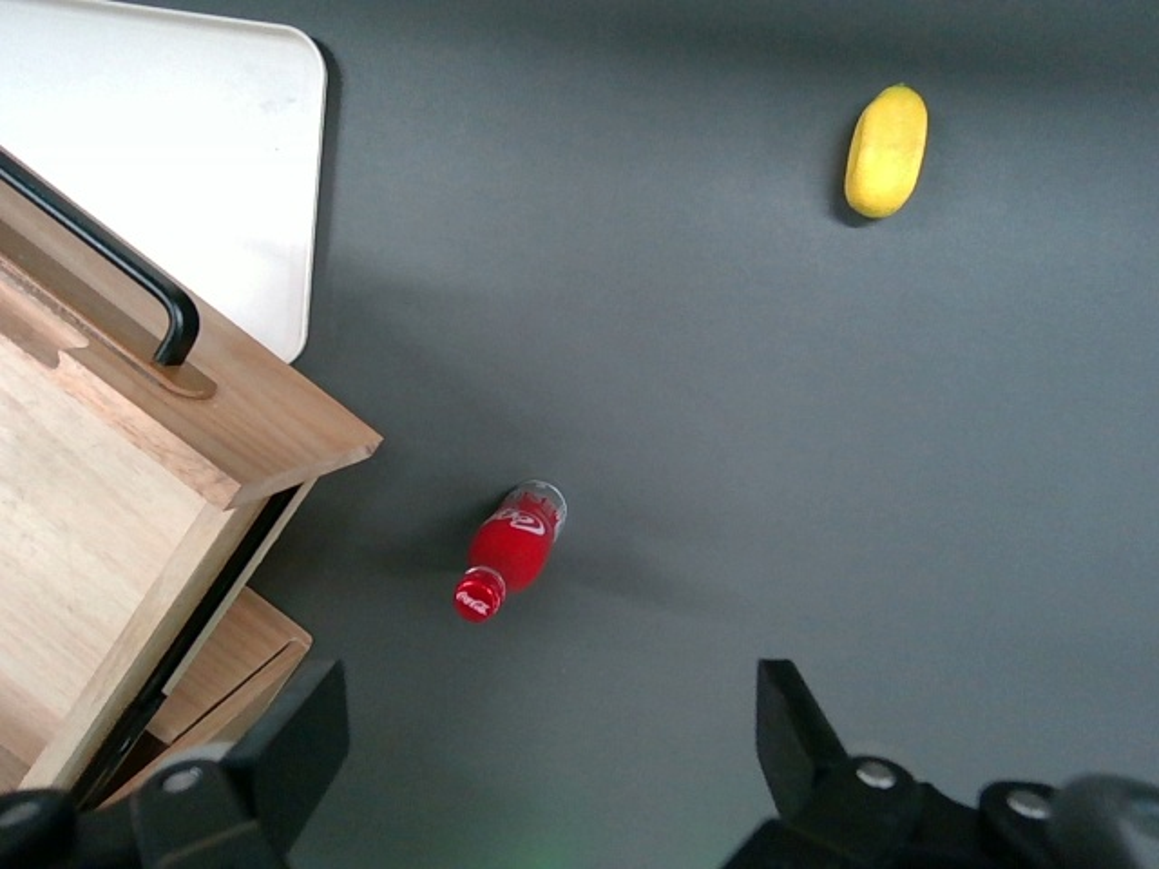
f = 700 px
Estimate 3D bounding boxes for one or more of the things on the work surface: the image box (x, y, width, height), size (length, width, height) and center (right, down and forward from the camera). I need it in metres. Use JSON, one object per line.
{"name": "red soda bottle", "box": [455, 480, 112, 143], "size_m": [0.048, 0.041, 0.188], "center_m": [-0.043, 0.072, 0.507]}

